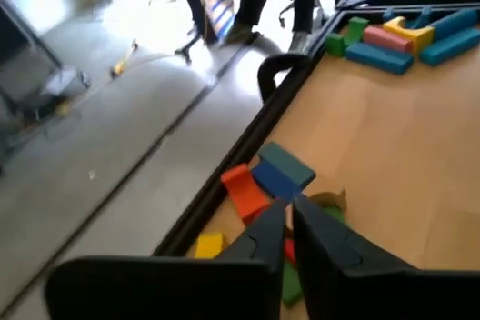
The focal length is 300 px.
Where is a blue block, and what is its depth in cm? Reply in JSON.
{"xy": [393, 61], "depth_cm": 38.3}
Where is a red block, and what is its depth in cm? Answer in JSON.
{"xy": [377, 37], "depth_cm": 41.6}
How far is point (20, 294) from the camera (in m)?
1.46
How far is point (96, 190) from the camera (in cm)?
181.7
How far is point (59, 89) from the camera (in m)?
2.66
